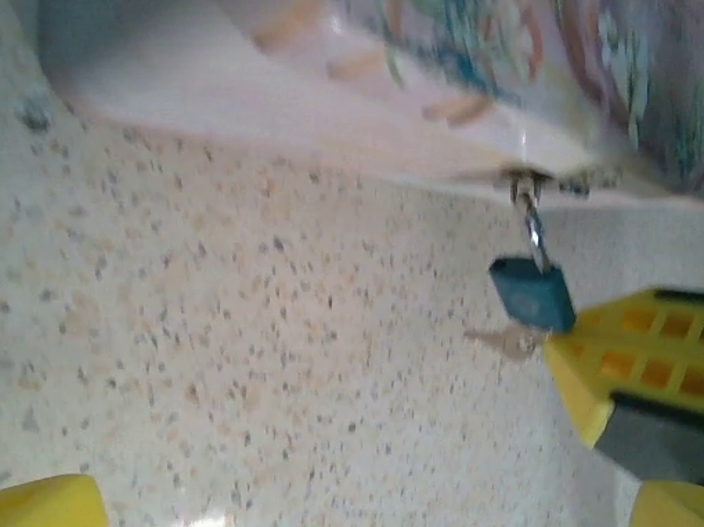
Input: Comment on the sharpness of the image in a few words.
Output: Somewhat blurry and soft
Input: Advance the TCP 2.1 in along its approach direction: would it remain short of the padlock @ (535, 292)?
Output: Yes.
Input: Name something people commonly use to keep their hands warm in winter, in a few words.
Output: Gloves or mittens
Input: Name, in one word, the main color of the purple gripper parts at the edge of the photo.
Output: Yellow
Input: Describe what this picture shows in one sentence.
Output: A yellow gripper is beside a teal padlock with a key in it, hanging from a pale, colorfully patterned object above a speckled surface.
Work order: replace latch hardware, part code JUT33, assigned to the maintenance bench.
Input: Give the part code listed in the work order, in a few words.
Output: JUT33
